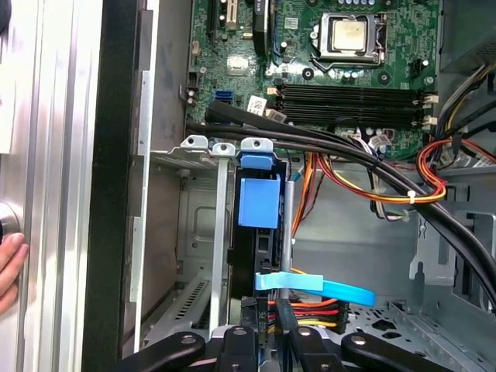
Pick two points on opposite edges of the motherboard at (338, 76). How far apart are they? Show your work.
True size ≈ 24.3 cm
Opposite edges: (189, 71), (435, 80)
Size in the image = √((435 − 189)² + (80 − 71)²) = 246 px
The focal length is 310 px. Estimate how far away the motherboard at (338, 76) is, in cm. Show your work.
Distance from the camera = focal length × true size / size in the image = 310 × 24.3 / 246 = 30.6 cm
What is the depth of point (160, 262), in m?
0.251
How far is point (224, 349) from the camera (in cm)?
9.8
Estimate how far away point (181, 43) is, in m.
0.280
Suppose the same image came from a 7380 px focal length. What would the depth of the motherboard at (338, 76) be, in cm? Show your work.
Distance from the camera = focal length × true size / size in the image = 7380 × 24.3 / 246 = 729.0 cm
